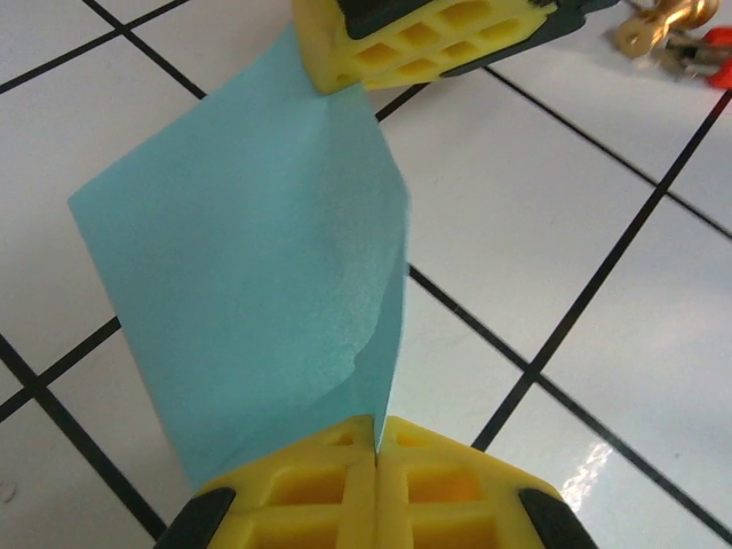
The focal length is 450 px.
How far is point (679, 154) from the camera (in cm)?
18.8
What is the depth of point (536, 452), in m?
0.129
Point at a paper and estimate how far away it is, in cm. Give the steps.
Pixel: (243, 235)
Edges: (121, 323), (406, 202)
Span in pixels = √((406 − 121)² + (323 − 202)²) = 310 px
Real span ≈ 9.8 cm
Depth = focal length × real span / span in pixels = 450 × 9.8 / 310 = 14.2 cm
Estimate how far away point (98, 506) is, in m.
0.111
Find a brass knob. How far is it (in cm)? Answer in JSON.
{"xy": [638, 34], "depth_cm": 20.1}
